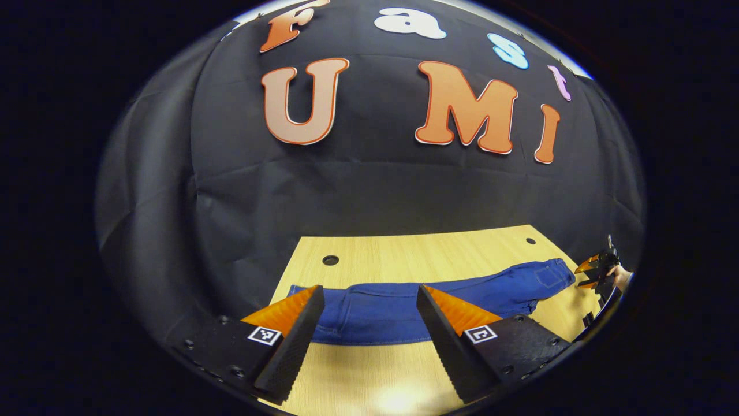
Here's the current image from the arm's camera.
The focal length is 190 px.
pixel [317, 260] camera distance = 23.7 inches.
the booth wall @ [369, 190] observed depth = 24.7 inches.
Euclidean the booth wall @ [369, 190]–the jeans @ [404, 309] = 17.1 inches.
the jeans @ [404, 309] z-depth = 15.4 inches.
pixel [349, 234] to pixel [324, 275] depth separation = 8.8 inches.
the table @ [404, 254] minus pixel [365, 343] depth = 13.1 inches.
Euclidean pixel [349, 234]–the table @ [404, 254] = 9.8 inches.
